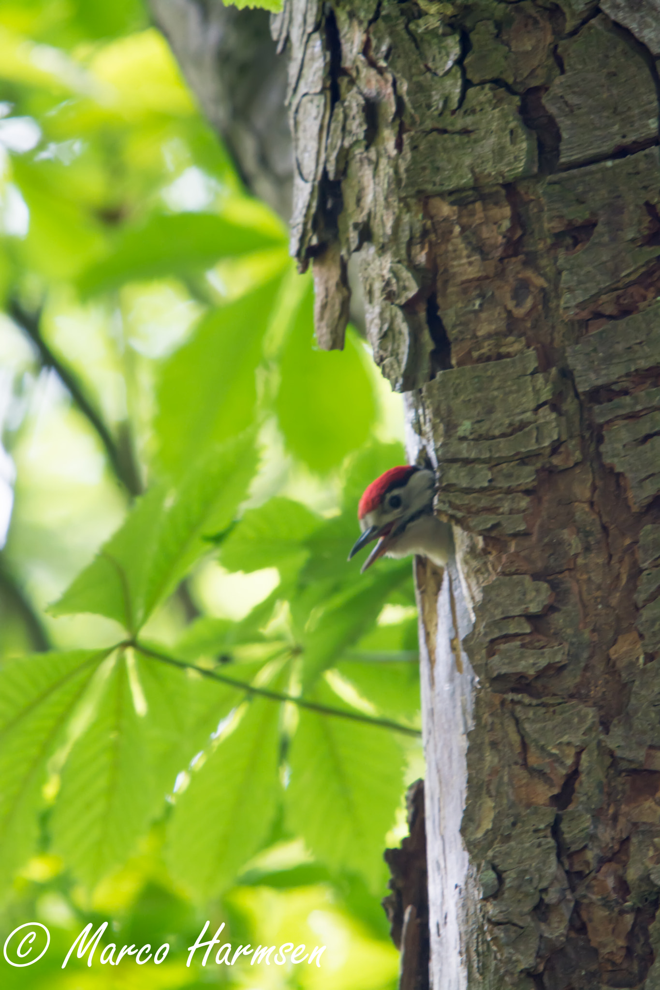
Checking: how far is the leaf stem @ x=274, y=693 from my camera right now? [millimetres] 460 millimetres
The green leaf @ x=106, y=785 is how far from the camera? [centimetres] 43.7 centimetres
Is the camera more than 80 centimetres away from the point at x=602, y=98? nope
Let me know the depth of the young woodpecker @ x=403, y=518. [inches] 15.6 inches
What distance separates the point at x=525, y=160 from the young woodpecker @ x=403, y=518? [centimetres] 12.8 centimetres
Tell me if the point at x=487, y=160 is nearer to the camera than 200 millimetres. nope
